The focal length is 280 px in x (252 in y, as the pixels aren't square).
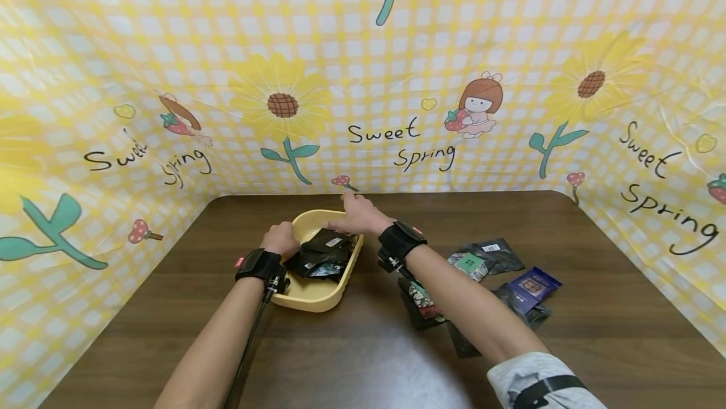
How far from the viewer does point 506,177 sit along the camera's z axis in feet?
2.439

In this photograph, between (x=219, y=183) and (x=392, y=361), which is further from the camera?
(x=219, y=183)

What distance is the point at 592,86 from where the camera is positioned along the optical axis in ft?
1.872

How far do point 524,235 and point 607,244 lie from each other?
0.546 feet

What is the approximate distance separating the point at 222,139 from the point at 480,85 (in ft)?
1.835

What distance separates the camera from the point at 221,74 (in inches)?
18.85

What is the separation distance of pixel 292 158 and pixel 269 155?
0.169 ft

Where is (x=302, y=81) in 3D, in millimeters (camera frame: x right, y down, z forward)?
(-130, -248, 502)

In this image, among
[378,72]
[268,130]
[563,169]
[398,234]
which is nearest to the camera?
[398,234]

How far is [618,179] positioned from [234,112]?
78.8 cm

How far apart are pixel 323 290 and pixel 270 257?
136 millimetres

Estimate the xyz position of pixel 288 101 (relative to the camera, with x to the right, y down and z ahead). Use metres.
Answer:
(-0.163, -0.217, 0.525)

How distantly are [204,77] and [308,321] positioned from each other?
0.508m

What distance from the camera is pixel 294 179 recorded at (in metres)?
0.737

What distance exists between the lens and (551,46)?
50.2cm

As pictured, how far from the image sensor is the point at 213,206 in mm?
791

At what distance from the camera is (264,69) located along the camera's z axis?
47.5 cm

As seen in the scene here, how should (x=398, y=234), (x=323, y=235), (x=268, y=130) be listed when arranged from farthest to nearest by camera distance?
(x=323, y=235)
(x=268, y=130)
(x=398, y=234)

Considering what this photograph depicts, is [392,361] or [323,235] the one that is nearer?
[392,361]

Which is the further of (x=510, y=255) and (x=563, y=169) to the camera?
(x=563, y=169)

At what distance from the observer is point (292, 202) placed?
0.848 m

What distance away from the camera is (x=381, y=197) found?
0.791 metres

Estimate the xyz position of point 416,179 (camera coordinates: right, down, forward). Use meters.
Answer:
(0.116, -0.077, 0.758)
